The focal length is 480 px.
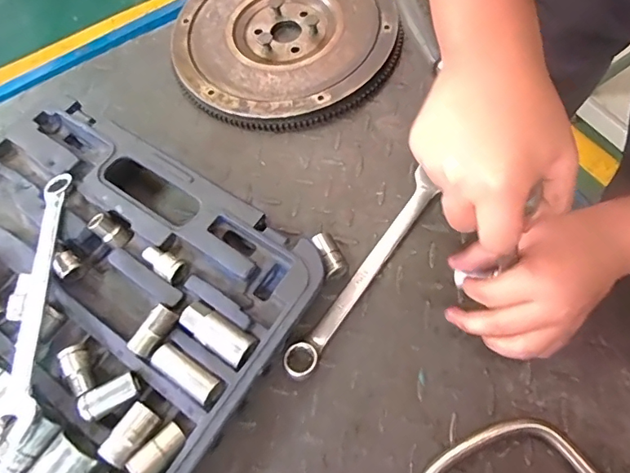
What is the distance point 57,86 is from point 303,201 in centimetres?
34.3

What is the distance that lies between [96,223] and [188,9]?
30.2 cm

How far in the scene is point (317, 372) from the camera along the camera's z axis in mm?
414

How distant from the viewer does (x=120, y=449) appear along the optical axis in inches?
14.76

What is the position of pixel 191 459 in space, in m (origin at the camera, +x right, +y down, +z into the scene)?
(-0.086, 0.156, 0.372)

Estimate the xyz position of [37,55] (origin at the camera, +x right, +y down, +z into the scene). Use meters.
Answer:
(-0.885, -0.589, 1.563)

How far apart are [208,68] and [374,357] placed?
1.228ft

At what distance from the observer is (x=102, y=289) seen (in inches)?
18.17

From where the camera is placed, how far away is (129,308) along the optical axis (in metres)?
0.45

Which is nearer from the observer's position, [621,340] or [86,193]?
[621,340]

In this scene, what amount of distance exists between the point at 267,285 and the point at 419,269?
5.39 inches

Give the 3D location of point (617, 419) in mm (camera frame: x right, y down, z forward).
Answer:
(227, 135, 355)

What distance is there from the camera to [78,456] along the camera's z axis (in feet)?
1.25

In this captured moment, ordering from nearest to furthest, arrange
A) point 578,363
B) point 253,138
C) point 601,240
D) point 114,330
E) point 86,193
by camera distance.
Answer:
point 601,240 → point 578,363 → point 114,330 → point 86,193 → point 253,138

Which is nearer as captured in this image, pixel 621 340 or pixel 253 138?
pixel 621 340

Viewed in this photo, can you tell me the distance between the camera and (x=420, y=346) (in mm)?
404

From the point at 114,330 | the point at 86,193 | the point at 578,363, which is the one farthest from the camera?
the point at 86,193

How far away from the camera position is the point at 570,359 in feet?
1.26

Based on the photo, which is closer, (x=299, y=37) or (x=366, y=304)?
(x=366, y=304)

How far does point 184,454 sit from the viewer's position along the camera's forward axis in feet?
1.22

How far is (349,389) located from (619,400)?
0.21m

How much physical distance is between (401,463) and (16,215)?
42.7cm

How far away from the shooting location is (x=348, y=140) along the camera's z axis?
0.50m
